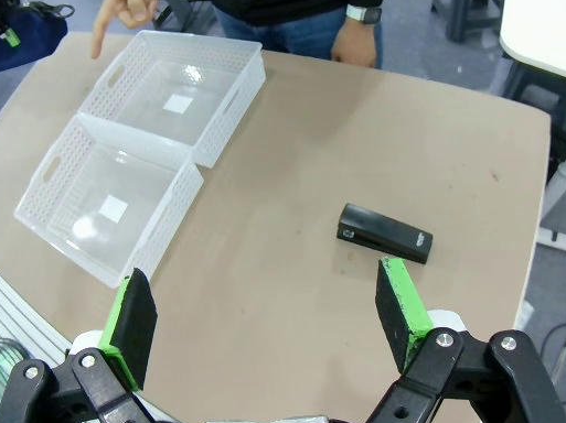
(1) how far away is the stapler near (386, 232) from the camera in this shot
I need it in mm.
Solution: It's 454 mm away.
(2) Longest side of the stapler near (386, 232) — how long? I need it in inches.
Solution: around 4.4 in
